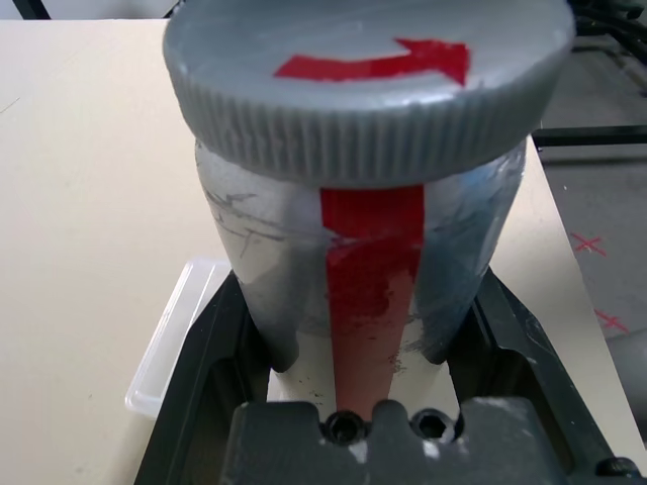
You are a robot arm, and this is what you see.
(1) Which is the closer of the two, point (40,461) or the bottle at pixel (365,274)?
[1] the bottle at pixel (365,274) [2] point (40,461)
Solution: [1]
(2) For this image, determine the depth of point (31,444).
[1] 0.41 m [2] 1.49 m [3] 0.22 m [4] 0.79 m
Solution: [3]
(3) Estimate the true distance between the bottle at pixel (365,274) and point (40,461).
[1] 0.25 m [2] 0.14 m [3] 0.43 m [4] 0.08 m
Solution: [1]
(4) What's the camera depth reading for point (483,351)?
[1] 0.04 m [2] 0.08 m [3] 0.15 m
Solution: [2]
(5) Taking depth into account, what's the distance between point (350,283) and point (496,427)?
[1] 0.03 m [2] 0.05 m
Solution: [1]
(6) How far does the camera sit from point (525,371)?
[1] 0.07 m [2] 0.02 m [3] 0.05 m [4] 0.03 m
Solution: [1]
